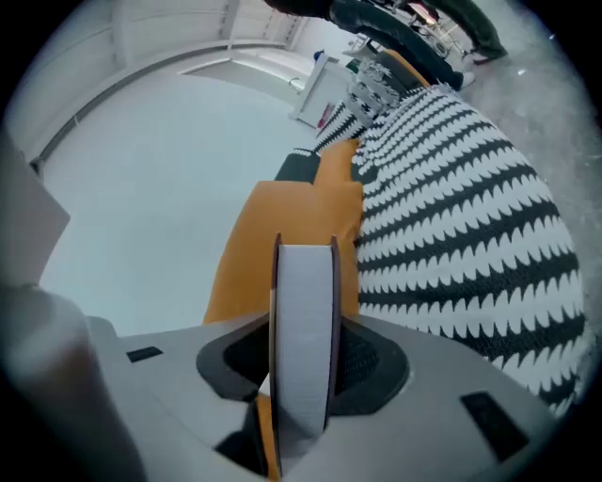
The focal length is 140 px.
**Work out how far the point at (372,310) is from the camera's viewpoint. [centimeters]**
23.5 cm

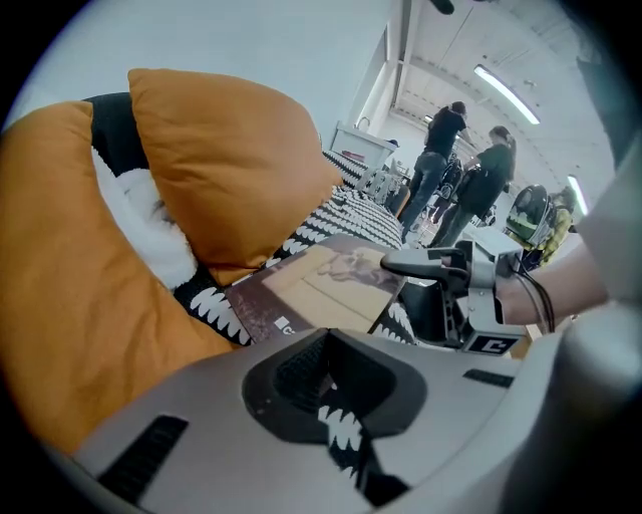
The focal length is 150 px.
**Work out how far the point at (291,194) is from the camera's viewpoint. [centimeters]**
29.4 cm

